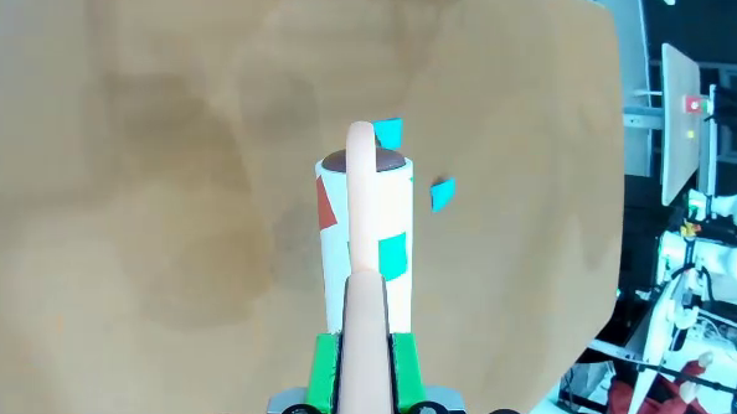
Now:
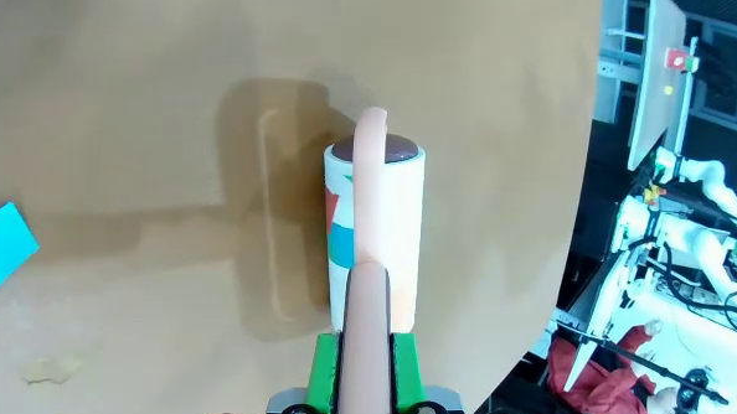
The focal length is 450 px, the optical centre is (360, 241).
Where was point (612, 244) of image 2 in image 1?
[657, 277]
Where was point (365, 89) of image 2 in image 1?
[514, 101]
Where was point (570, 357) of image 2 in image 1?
[627, 397]
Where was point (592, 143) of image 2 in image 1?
[630, 192]
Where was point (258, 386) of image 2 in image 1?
[474, 255]
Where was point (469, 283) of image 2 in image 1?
[563, 238]
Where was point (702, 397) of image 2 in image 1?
out of view
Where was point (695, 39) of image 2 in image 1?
[713, 86]
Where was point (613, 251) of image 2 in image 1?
[658, 282]
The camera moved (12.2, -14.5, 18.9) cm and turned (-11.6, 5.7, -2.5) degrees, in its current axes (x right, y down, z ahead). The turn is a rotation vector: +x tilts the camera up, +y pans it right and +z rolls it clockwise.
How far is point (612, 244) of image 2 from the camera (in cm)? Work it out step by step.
Same point in image 1: (657, 277)
Lens distortion: too large to triangulate
Depth by eye: about 146.6 cm
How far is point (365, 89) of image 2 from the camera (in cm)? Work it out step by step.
Same point in image 1: (514, 101)
Lens distortion: too large to triangulate
Depth by eye: about 21.4 cm
